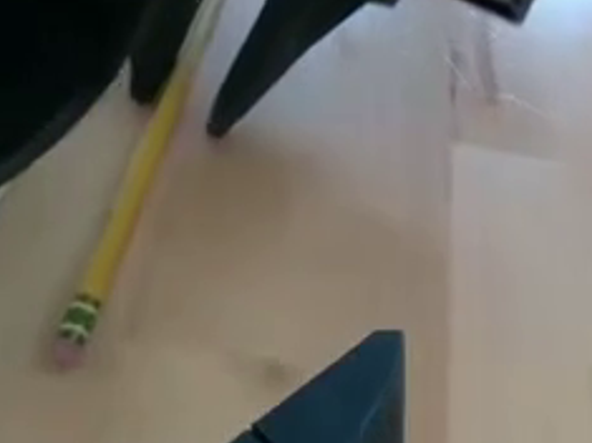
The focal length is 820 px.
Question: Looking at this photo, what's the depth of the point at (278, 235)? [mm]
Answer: 262 mm

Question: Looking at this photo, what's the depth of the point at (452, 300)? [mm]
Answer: 256 mm

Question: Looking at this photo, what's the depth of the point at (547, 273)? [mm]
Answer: 268 mm

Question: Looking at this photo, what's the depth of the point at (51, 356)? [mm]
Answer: 229 mm

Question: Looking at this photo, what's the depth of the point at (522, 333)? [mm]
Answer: 253 mm

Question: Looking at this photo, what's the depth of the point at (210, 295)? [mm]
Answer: 246 mm

